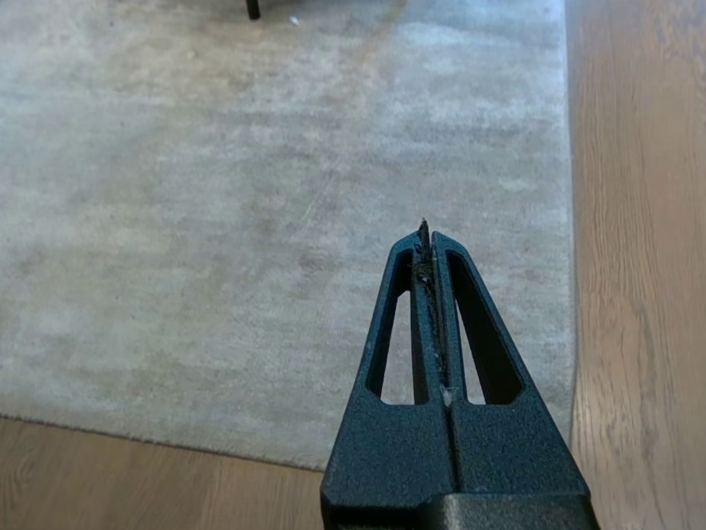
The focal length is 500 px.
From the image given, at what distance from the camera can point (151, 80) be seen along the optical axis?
1.166 meters

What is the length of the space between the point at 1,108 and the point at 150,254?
57.1 cm

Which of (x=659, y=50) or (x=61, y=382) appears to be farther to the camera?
(x=659, y=50)

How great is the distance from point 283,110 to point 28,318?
2.003 feet

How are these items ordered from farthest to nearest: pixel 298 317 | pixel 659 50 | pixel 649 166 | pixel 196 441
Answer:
pixel 659 50, pixel 649 166, pixel 298 317, pixel 196 441

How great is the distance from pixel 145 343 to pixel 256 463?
0.272 meters

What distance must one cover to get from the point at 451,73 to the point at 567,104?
0.844ft

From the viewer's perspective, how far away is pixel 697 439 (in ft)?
2.190

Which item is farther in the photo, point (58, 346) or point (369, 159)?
point (369, 159)

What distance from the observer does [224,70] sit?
1.165 m

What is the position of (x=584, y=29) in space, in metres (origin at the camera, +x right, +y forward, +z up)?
(0.548, 1.162, 0.555)

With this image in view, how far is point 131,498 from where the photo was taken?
2.317 ft

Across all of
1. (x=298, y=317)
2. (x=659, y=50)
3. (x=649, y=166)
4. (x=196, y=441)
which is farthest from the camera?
(x=659, y=50)

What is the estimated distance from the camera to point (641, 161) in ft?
3.086

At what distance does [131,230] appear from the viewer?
37.17 inches

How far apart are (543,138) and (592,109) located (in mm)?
145

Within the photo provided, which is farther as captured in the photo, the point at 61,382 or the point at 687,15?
the point at 687,15

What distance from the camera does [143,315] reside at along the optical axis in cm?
85.0

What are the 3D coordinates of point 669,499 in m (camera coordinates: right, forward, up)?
(0.421, 0.632, -0.312)

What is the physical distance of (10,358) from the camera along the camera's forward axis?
830 millimetres

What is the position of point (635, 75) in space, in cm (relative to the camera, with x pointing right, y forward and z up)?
(62.0, 107.2, 41.6)

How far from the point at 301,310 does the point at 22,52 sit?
1009 mm

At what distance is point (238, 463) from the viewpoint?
714 mm
